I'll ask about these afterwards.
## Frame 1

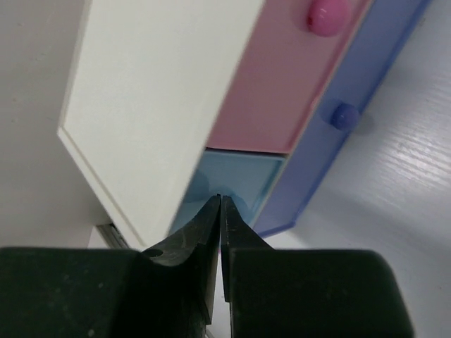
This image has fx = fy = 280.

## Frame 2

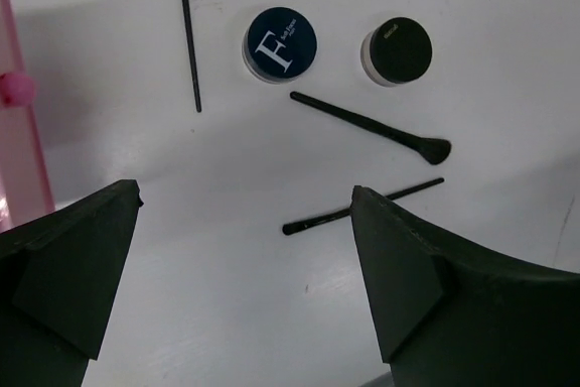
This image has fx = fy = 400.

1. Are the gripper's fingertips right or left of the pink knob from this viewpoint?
right
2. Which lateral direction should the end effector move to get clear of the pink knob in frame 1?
left
